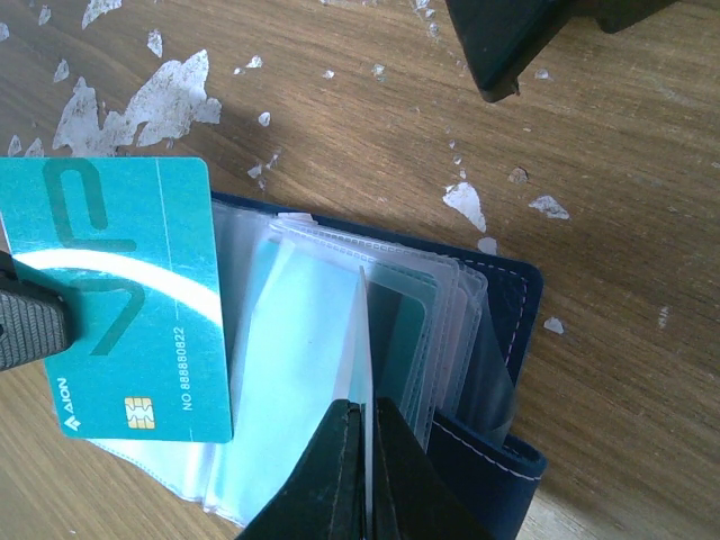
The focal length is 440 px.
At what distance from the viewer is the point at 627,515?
94mm

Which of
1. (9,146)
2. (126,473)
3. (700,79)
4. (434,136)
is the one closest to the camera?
(700,79)

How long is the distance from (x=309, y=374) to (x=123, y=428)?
2.57 inches

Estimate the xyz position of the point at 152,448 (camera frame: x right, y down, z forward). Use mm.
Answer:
(-70, 59, 146)

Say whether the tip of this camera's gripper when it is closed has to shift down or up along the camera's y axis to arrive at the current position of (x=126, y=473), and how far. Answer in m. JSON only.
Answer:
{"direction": "down", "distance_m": 0.047}

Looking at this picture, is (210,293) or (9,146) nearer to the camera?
(210,293)

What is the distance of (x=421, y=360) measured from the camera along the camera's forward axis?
96 mm

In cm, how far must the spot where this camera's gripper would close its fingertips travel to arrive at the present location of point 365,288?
2.9

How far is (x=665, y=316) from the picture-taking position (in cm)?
9.0

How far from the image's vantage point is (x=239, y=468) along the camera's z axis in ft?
0.431

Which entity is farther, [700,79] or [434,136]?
[434,136]

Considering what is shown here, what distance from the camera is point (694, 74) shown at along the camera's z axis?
8.6cm

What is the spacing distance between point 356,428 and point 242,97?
0.353 ft

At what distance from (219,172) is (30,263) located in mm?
58

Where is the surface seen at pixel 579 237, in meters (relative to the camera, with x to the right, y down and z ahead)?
(0.048, -0.007, 0.096)

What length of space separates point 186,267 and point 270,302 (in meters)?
0.024

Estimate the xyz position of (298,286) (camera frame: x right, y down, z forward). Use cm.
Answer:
(-1.6, 0.4, 11.3)

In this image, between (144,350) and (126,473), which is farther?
(126,473)

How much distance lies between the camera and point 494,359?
10.1cm

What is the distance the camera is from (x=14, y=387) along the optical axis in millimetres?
208

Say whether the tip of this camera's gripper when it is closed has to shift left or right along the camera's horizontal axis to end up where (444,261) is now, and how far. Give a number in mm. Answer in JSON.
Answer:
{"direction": "right", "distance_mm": 17}

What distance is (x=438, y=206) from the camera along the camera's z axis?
0.363 ft

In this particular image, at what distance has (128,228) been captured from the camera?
0.114 m

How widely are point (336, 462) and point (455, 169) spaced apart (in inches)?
2.89

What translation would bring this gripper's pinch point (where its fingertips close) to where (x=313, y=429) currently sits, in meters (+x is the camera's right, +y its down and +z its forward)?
(-0.013, 0.008, 0.020)

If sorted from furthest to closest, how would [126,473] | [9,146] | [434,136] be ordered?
[9,146]
[126,473]
[434,136]

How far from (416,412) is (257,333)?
0.050 meters
